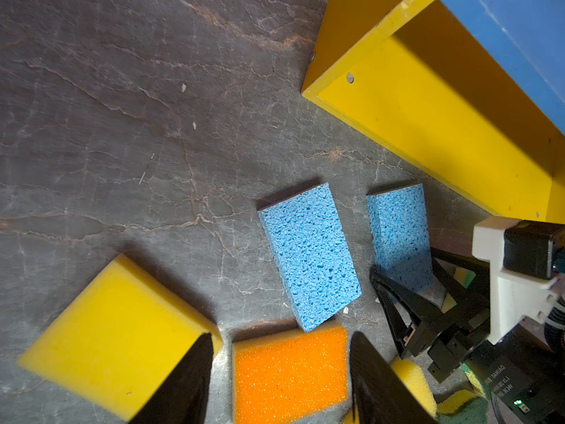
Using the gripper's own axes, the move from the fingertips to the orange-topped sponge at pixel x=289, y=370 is 1.0cm right, 13.3cm down and 7.3cm forward.
